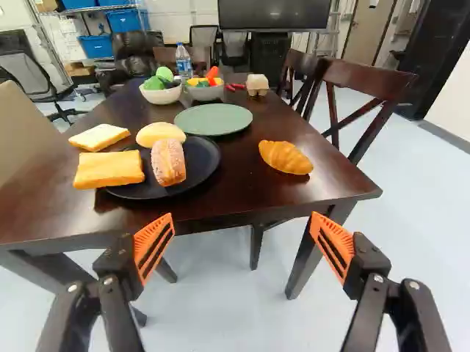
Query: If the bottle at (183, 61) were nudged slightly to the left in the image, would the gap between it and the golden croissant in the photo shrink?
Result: no
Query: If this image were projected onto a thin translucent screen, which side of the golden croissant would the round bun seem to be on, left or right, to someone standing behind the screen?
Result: right
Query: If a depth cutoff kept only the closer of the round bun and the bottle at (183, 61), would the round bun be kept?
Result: yes
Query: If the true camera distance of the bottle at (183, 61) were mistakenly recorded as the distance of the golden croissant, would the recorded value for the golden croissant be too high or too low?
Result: too high
